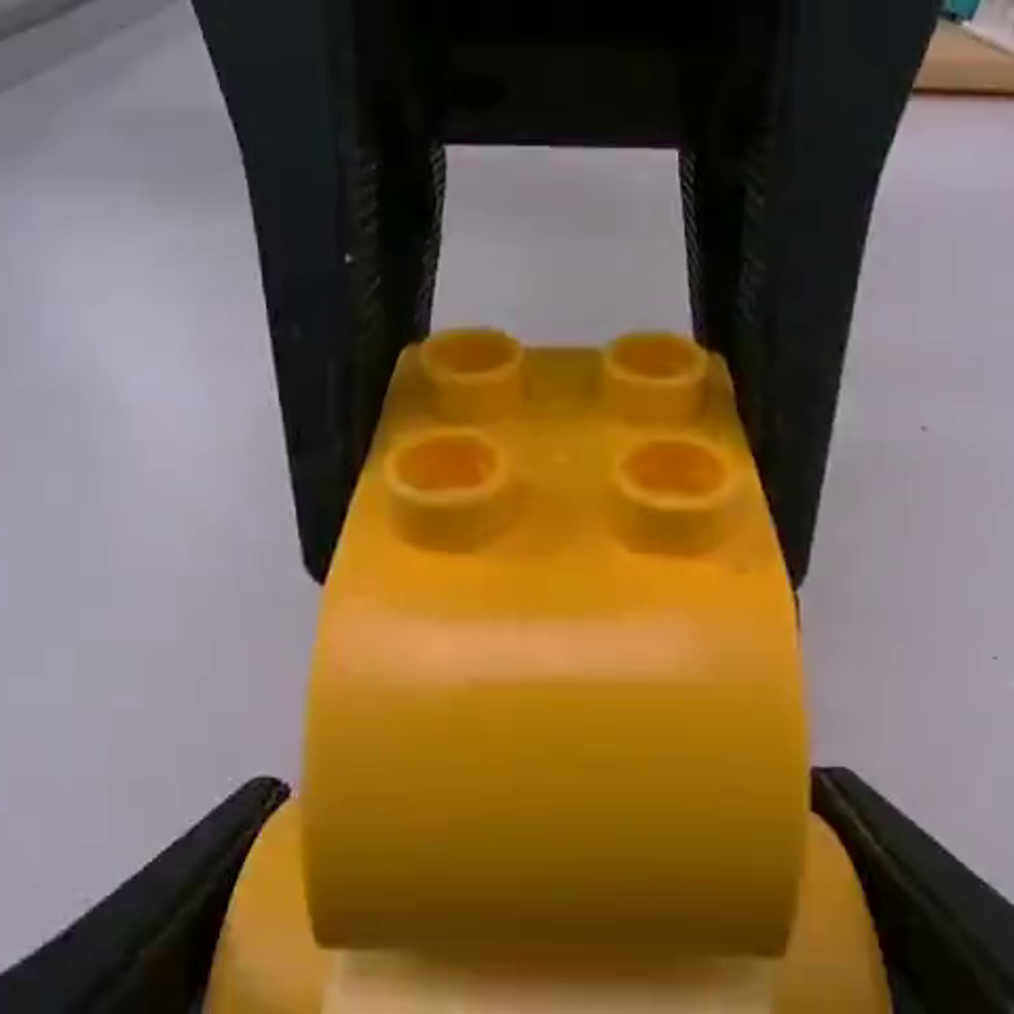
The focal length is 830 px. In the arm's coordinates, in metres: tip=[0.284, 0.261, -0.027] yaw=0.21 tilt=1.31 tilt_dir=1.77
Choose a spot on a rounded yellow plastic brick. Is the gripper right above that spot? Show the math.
Rounded yellow plastic brick: pixel (550, 729)
Going straight down, the gripper lands at: (557, 820)
Offset right in the image ≈ -0.002 m
Offset up in the image ≈ -0.017 m (measured parallel to the ground, though from here the point appears above the landing spot)
Image right, in the arm's axes = (cos(yaw), sin(yaw)) = (cos(0.21), sin(0.21)) = (0.978, 0.208)
Image up, in the arm's axes = (-sin(yaw), cos(yaw)) = (-0.208, 0.978)
Move = offset right * image right + offset up * image up = -0.002 * (0.978, 0.208) + (-0.017) * (-0.208, 0.978) = (0.002, -0.017) m
Goal = tip + move = (0.284, 0.261) + (0.002, -0.017) = (0.286, 0.244) m
Distance to move = sqrt(0.002^2 + (-0.017)^2) = 0.017 m
Lined up (within 0.02 m)? 0.017 < 0.02, so yes
